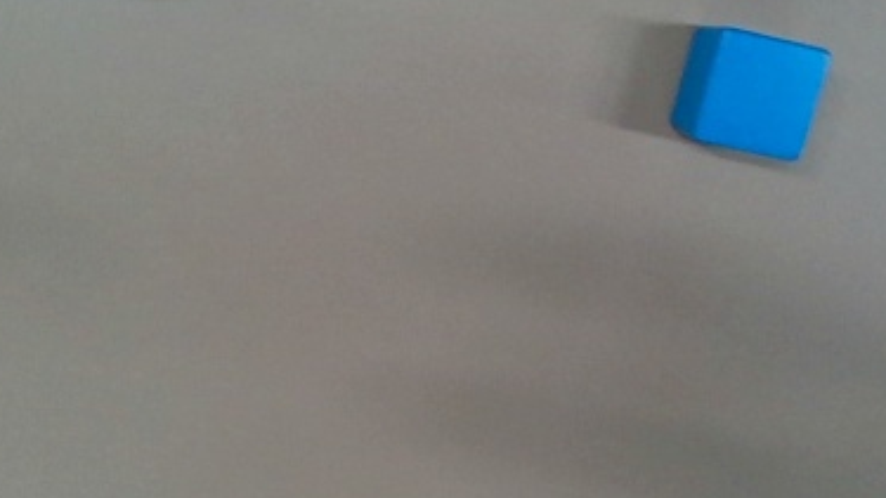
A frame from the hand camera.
width of the blue cube at (752, 86): 59 mm
